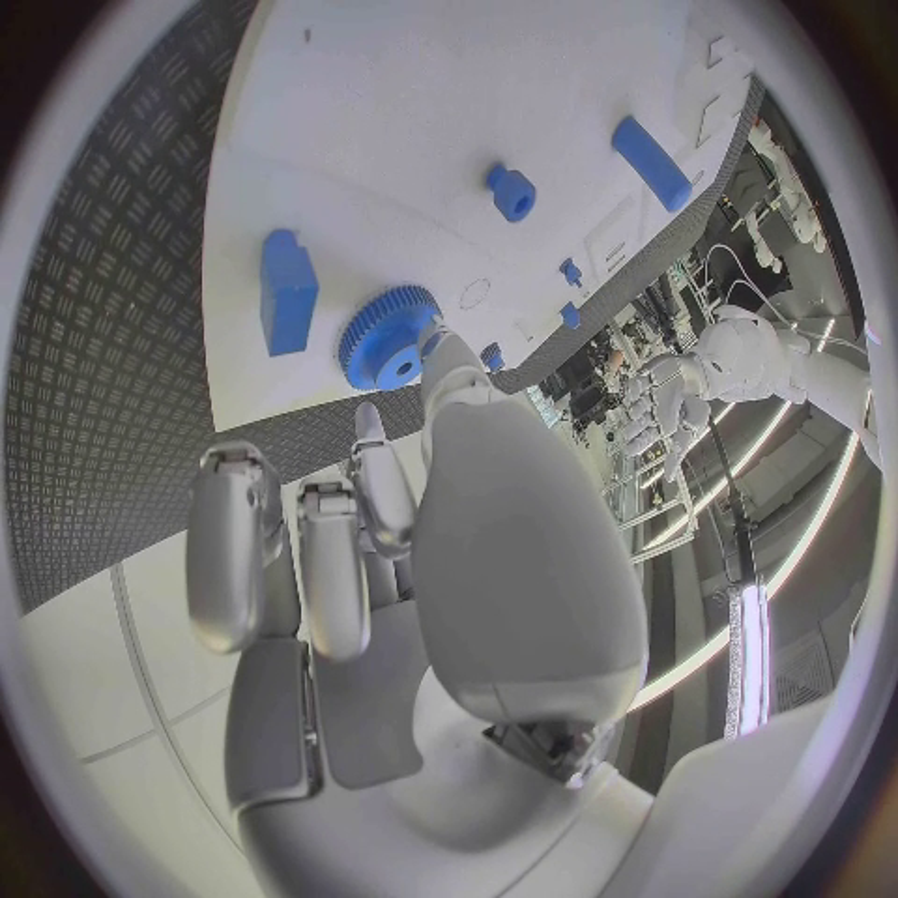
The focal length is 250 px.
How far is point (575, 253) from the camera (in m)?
0.17
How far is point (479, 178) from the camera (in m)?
0.08
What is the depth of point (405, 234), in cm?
8.8
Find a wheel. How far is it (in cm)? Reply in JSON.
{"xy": [388, 337], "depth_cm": 11.8}
